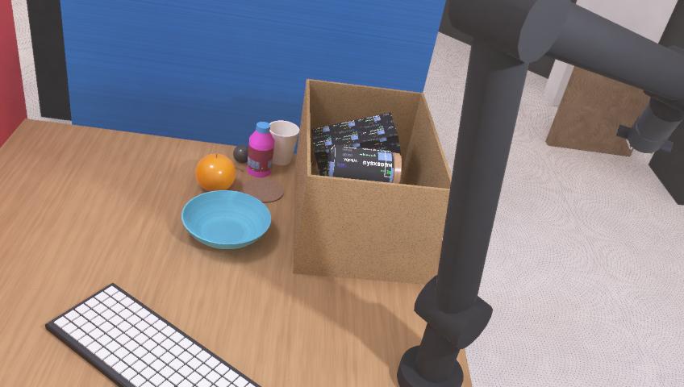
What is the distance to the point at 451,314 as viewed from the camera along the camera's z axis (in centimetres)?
90.7

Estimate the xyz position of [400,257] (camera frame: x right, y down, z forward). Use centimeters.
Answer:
(10.8, 11.9, 119.1)

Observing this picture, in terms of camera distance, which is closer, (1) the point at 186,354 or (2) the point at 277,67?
(1) the point at 186,354

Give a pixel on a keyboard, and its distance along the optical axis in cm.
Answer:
(139, 345), 99.4 cm

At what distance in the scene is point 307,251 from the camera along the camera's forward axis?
117.1 cm

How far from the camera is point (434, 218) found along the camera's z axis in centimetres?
114.3

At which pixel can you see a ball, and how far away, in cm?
(241,153), 145.1 cm

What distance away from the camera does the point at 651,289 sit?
7.916 ft

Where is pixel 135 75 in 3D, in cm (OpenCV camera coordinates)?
(-57.2, -32.8, 178.5)

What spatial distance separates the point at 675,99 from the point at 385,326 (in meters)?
0.58

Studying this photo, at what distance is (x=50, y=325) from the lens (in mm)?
999

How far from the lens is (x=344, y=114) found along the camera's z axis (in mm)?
1435

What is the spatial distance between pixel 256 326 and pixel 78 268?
33.3 cm

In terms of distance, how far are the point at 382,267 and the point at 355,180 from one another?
0.667 feet

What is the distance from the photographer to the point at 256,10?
1.68m

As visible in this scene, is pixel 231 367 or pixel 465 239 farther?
pixel 231 367

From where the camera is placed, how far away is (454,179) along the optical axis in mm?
762

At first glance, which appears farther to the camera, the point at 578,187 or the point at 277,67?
the point at 578,187

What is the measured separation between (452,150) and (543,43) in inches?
96.84
